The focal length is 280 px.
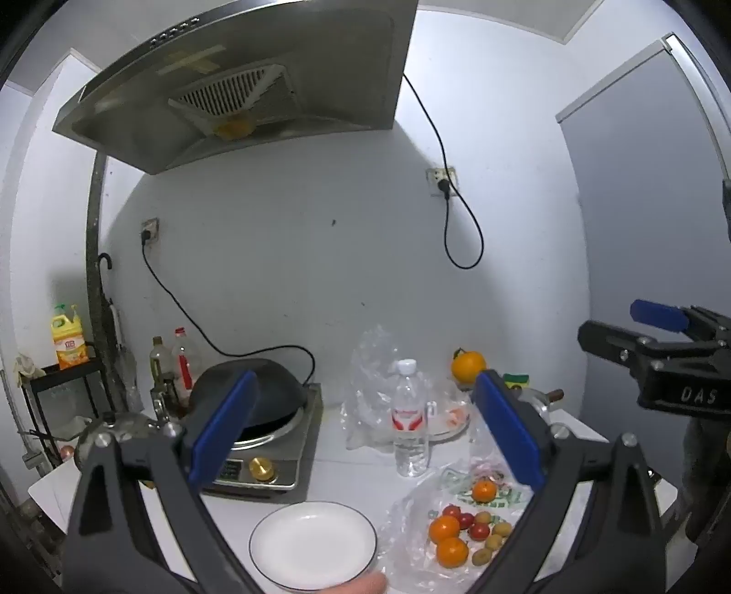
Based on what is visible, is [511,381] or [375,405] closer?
[375,405]

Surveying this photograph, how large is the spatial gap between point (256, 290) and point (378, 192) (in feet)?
1.51

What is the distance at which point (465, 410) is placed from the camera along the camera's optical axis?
0.55m

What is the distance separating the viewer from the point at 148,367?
0.80 metres

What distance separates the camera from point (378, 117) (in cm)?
69.5

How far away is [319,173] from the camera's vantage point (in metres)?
0.78

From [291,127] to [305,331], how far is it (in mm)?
635

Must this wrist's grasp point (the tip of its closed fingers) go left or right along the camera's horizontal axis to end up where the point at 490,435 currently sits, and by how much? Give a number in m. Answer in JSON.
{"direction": "right", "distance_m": 0.219}

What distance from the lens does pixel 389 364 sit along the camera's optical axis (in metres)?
0.63

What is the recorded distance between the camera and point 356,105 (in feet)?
2.13

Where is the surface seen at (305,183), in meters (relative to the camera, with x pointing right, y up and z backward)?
(-0.172, 0.331, -0.778)

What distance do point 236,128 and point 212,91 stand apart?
13.3 cm

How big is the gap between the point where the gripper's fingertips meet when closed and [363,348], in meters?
0.50

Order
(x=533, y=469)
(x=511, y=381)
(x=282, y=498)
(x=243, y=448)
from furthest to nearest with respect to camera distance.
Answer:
(x=511, y=381) → (x=243, y=448) → (x=282, y=498) → (x=533, y=469)

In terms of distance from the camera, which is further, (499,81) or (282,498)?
(499,81)

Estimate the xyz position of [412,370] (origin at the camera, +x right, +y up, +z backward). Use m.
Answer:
(0.081, -0.126, -0.449)

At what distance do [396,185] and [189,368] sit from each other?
31.90 inches

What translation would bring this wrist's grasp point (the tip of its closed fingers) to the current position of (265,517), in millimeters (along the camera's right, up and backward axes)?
(-151, -306, -178)

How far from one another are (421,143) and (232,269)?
70.1cm

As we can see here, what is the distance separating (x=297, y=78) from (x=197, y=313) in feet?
2.48

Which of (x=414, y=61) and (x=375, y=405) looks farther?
(x=414, y=61)

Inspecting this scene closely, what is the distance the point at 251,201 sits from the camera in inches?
30.72

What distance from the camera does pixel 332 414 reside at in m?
0.74

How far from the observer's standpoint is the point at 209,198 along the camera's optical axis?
78.0 centimetres

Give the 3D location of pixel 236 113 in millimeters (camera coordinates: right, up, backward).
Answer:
(-332, 473, -563)

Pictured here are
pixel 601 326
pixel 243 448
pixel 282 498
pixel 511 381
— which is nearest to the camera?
pixel 601 326

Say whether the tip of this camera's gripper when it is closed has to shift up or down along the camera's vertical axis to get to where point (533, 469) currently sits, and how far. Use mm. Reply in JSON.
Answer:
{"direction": "down", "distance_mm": 18}
